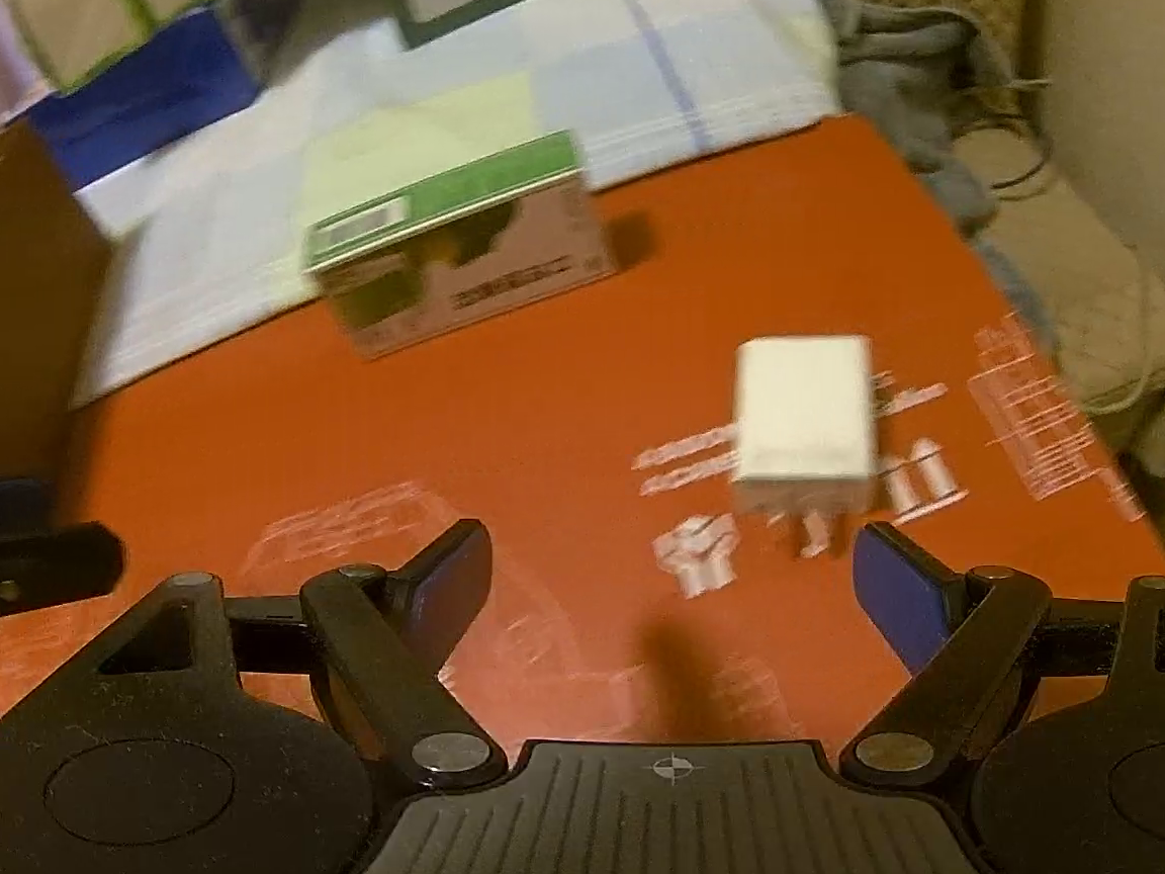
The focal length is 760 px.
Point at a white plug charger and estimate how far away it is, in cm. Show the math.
Pixel: (806, 426)
Edges: (804, 337), (804, 514)
Size in pixels = 514 - 337 = 177 px
True size ~ 5.7 cm
Distance = focal length * true size / size in pixels = 760 * 5.7 / 177 = 24.5 cm
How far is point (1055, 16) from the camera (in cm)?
75.2
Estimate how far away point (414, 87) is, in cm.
44.0
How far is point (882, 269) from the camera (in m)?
0.293
